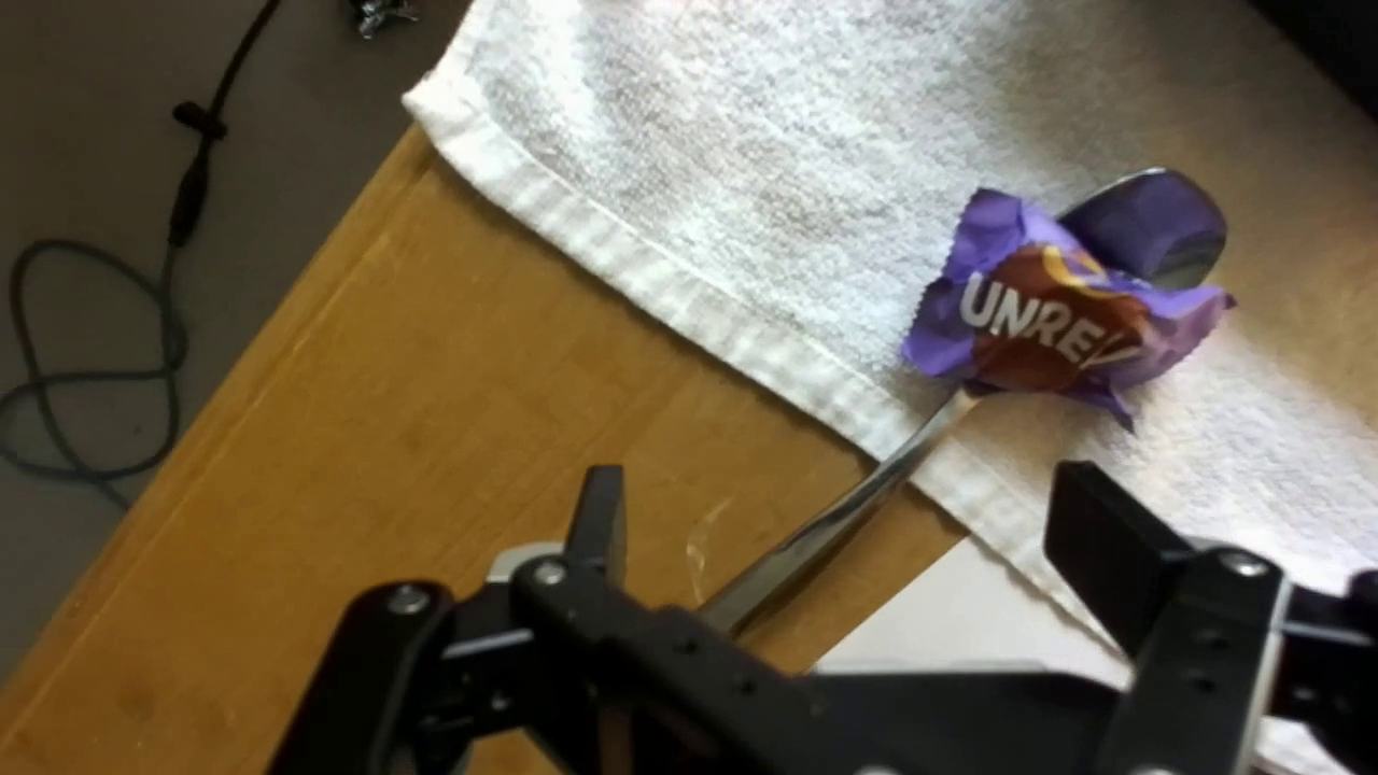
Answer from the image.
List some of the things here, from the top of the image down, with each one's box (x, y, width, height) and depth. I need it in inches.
white towel: [405, 0, 973, 622]; 7.8 in
metal spoon: [699, 168, 527, 467]; 7.0 in
purple candy wrapper: [902, 189, 333, 238]; 6.7 in

